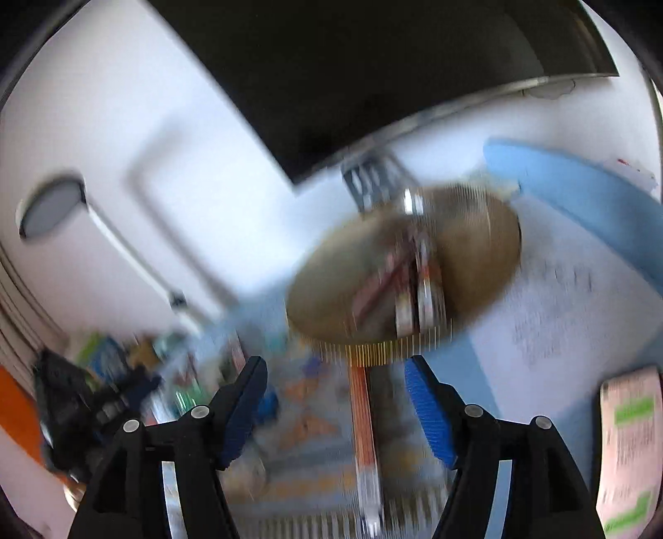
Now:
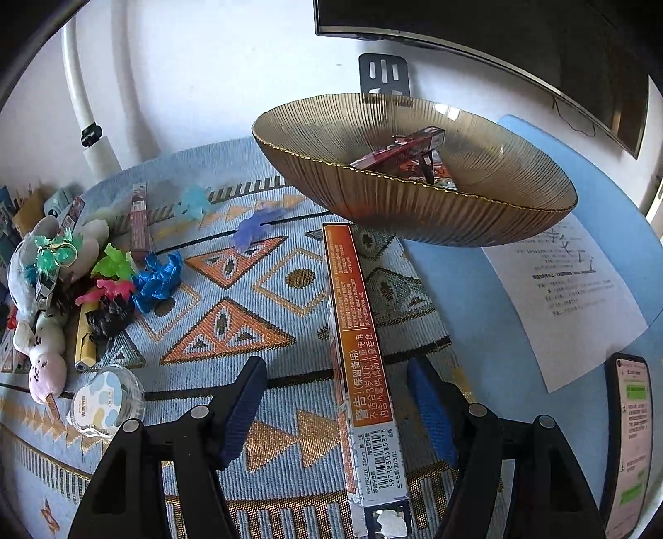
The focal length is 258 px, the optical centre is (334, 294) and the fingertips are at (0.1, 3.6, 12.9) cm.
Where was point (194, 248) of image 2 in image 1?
[283, 378]
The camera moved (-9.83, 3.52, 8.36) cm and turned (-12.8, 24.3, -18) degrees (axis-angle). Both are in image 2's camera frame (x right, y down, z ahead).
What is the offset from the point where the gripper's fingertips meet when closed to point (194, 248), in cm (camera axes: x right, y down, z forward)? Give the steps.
Match in image 1: (283, 378)
Lens distortion: too large to triangulate
Depth by eye ≈ 18.6 cm
Right of the camera ≈ -11.5 cm
Down from the camera ≈ -3.8 cm
From the fingertips = (right, down, depth) − fingertips = (-11.5, -3.8, 18.6) − (0.1, 3.6, 12.9) = (-11.6, -7.4, 5.7) cm
Is that point where the fingertips would close? no
